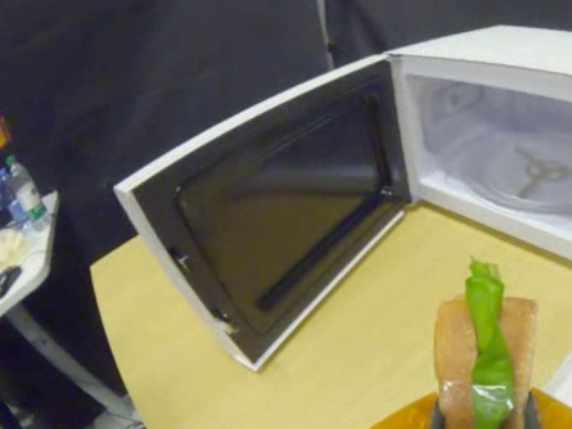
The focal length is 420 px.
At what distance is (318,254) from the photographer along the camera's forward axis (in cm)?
47.3

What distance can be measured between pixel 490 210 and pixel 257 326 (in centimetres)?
32.2

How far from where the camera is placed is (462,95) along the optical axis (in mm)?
540

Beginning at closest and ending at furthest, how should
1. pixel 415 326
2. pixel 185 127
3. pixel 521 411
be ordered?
pixel 521 411 → pixel 415 326 → pixel 185 127

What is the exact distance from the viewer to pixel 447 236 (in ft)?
1.659

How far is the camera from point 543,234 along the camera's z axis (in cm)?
39.9

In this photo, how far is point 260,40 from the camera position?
103.6cm

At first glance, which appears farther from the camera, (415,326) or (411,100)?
(411,100)

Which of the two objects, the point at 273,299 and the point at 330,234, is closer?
the point at 273,299

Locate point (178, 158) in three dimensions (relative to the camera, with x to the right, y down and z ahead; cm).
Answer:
(-9.3, -5.0, 32.9)

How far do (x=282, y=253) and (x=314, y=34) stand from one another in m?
0.891

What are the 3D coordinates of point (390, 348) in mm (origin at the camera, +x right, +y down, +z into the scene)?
(97, 152, 382)

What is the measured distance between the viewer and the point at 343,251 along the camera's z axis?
498 mm

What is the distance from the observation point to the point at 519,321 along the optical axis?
0.117 meters

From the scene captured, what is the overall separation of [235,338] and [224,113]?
919mm

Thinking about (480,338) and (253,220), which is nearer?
(480,338)

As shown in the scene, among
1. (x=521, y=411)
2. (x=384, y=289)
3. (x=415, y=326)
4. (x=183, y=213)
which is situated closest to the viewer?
(x=521, y=411)

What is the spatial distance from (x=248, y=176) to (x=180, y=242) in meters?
0.097

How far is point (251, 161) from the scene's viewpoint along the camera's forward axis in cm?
38.8

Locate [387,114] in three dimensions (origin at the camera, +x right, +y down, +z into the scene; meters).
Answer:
(0.124, -0.147, 0.508)

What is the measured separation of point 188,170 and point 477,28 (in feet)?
2.278

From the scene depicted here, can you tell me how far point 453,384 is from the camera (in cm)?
11.4

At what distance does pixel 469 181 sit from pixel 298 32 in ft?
2.571
